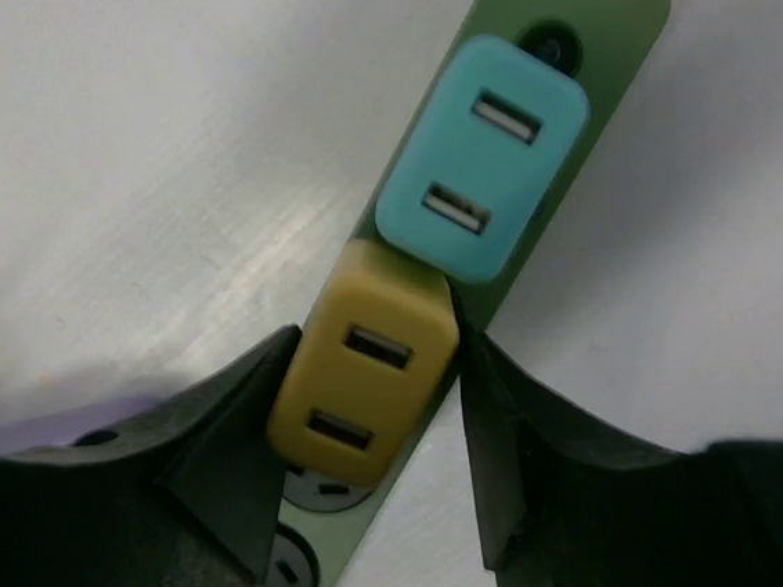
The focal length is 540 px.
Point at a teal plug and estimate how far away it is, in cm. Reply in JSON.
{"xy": [484, 155], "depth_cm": 9.4}
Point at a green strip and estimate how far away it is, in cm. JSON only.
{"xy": [596, 4], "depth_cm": 13.4}
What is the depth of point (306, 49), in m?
0.166
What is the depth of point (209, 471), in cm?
8.6
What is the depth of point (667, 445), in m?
0.180
